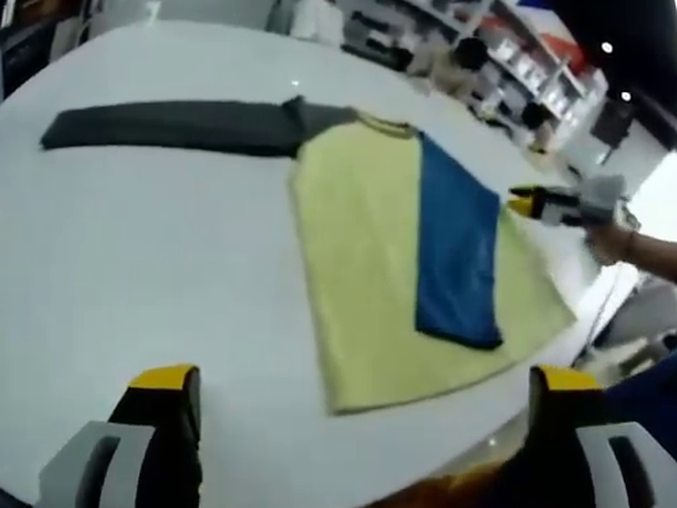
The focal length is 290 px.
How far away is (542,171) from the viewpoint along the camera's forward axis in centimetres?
102.4

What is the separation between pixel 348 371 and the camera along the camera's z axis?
0.562 ft

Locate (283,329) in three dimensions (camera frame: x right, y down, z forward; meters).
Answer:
(-0.035, 0.048, 0.175)

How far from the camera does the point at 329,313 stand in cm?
19.5

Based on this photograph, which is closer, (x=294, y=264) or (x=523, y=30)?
(x=294, y=264)

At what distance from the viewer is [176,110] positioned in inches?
11.07

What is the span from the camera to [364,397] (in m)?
0.162

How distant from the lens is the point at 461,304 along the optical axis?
24.7 cm

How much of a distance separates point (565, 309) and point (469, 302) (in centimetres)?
22.5

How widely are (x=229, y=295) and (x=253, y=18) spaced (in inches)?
110.12

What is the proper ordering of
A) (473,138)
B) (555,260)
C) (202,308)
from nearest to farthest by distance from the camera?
1. (202,308)
2. (555,260)
3. (473,138)

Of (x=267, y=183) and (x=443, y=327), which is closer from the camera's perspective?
(x=443, y=327)

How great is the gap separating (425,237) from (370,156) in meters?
0.146

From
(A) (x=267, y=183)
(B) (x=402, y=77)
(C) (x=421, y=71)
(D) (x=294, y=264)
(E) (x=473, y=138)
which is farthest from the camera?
(C) (x=421, y=71)

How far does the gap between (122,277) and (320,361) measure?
141 mm

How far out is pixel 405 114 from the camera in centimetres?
60.5

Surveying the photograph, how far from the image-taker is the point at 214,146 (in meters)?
0.263

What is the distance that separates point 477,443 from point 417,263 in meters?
0.170

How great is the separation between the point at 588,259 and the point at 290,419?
79.6 cm

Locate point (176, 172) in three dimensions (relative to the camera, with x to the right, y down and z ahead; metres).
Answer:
(-0.148, -0.071, 0.224)

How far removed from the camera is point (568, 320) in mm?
309

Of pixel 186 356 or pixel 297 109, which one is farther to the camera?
pixel 297 109

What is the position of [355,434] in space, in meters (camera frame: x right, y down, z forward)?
(0.008, 0.106, 0.145)
